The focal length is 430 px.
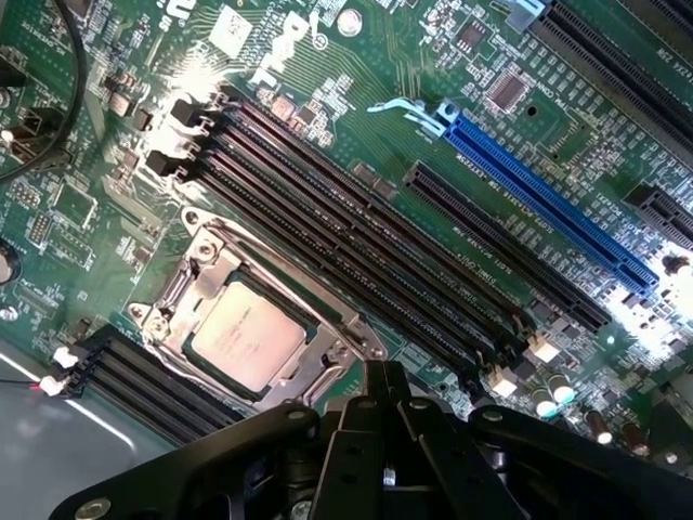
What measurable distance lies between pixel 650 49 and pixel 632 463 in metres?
0.12

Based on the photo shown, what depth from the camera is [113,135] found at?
6.52 inches

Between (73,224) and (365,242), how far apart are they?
128 mm

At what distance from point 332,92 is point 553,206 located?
84mm

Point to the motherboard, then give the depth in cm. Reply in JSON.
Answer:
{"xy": [324, 65], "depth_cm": 14.5}

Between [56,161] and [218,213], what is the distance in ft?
0.21

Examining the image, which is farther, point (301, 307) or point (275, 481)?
point (301, 307)

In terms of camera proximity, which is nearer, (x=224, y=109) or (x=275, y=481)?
(x=275, y=481)

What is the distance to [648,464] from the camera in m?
0.09

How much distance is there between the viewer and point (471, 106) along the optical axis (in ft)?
0.47

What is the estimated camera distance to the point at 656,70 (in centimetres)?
13.1

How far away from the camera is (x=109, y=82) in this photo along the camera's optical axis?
0.517ft

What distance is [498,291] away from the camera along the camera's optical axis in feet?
0.54

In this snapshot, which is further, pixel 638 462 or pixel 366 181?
pixel 366 181

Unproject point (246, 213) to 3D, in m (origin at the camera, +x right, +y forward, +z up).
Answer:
(-0.038, 0.163, 0.019)

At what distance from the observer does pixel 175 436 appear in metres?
0.21

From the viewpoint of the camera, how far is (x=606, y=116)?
0.451 feet

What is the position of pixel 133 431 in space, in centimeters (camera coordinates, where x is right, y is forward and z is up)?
(-10.8, 21.6, -8.5)
